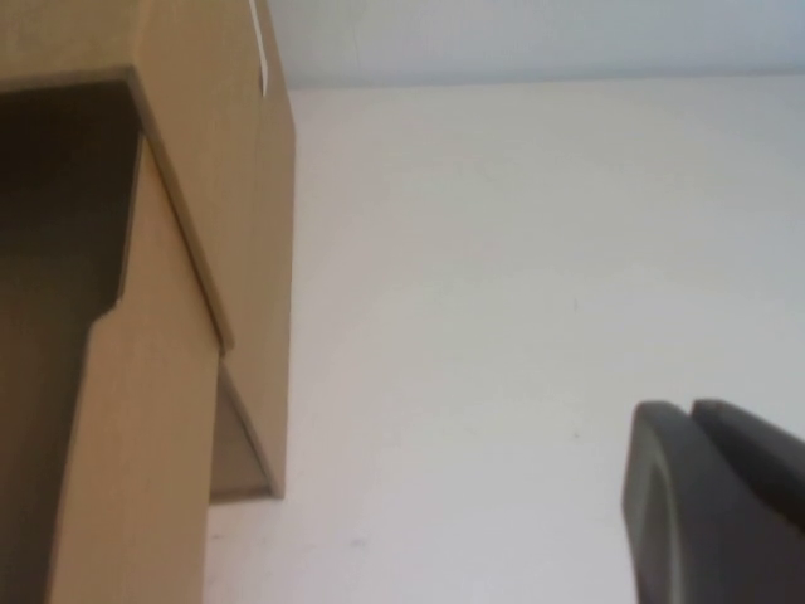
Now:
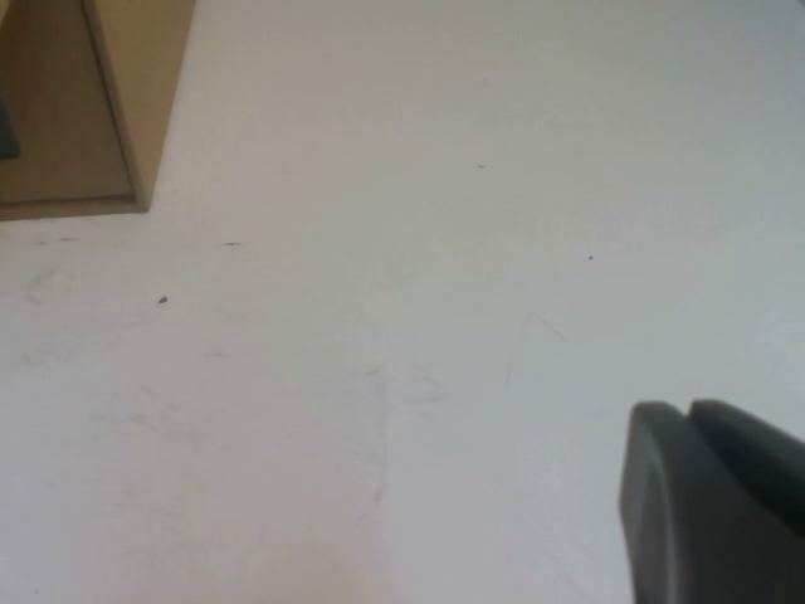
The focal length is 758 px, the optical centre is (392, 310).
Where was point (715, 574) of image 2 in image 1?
on the gripper
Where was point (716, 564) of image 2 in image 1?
on the gripper
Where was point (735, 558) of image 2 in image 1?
on the gripper
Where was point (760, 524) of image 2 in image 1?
on the gripper
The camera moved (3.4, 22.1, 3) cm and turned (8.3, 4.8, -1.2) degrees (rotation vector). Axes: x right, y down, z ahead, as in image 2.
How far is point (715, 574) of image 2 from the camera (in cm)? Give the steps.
Match in image 1: it moves with the camera, so can't triangulate
Estimated depth ≈ 4.5 cm
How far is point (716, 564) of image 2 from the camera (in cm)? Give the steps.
Match in image 1: it moves with the camera, so can't triangulate
Estimated depth ≈ 4.5 cm
